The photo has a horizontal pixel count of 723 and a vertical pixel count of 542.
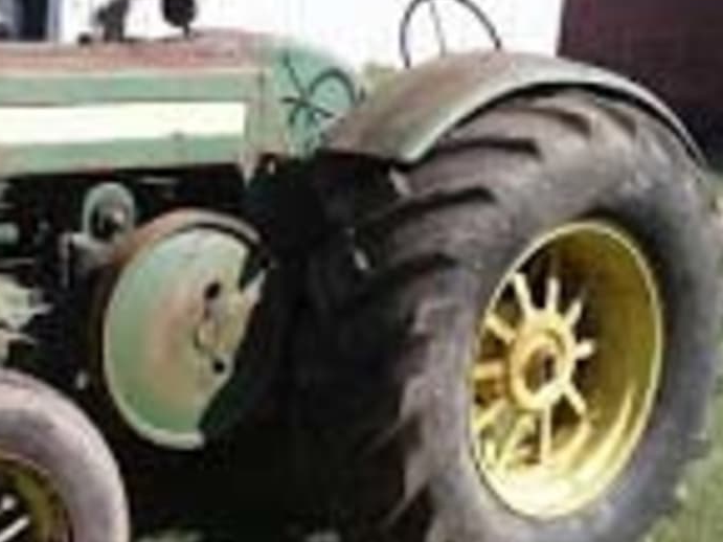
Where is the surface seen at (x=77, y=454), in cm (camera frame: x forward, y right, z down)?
(457, -63, 41)

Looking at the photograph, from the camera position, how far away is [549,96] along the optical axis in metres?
5.52

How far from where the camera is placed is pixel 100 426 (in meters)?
5.18

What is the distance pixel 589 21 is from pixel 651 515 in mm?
26216

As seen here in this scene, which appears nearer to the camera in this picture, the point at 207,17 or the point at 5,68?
the point at 5,68

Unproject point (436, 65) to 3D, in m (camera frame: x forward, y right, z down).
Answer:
(5.43, 0.20, -0.54)

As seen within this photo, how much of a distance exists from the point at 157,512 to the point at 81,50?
1.42 meters

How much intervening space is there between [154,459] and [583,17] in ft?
88.0

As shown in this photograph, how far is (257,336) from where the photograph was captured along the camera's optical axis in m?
5.25

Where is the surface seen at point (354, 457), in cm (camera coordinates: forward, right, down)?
(508, -2, 46)

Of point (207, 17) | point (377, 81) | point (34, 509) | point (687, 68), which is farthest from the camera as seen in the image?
point (207, 17)

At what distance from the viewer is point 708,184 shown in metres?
5.86

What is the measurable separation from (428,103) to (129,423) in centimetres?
109

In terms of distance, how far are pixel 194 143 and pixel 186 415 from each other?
0.73m

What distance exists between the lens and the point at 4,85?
16.3 feet

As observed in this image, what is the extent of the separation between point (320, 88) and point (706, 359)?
132 centimetres

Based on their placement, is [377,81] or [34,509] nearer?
[34,509]

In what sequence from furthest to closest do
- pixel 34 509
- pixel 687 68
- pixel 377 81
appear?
pixel 687 68 > pixel 377 81 > pixel 34 509

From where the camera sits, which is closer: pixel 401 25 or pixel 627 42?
pixel 401 25

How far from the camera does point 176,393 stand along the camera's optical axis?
5132 millimetres

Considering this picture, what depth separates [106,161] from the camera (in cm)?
521

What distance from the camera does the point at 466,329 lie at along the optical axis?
5106 mm

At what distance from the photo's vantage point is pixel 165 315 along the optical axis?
509 centimetres
